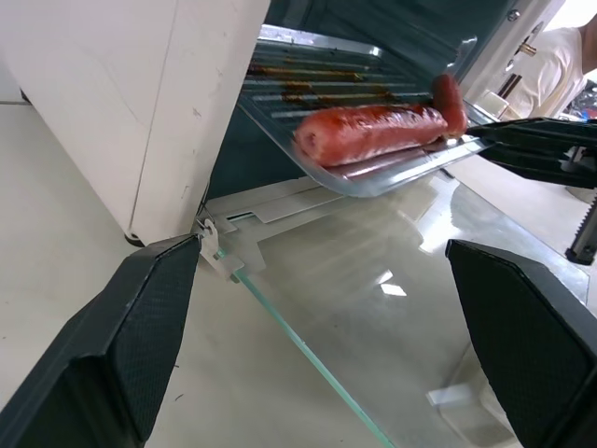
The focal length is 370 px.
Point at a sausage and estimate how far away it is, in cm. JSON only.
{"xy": [339, 135], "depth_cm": 13.5}
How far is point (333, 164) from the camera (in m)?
0.14
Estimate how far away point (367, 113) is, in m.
0.15
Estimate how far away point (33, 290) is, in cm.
14.8
